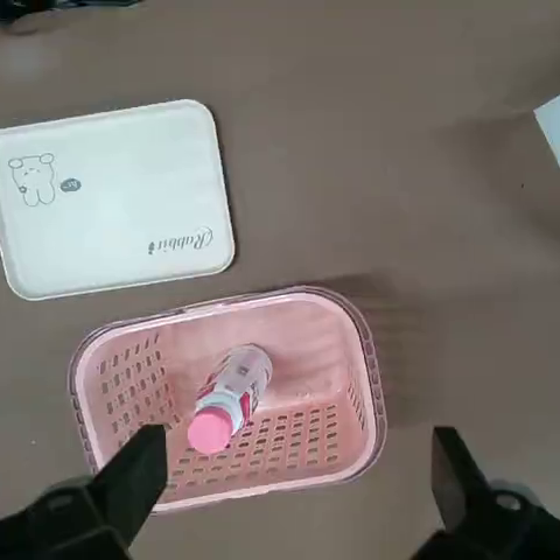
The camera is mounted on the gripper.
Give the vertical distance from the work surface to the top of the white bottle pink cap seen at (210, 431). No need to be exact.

21 centimeters

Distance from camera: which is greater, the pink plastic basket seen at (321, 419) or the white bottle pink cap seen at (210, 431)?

The pink plastic basket

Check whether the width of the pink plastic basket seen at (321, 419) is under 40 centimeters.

Yes

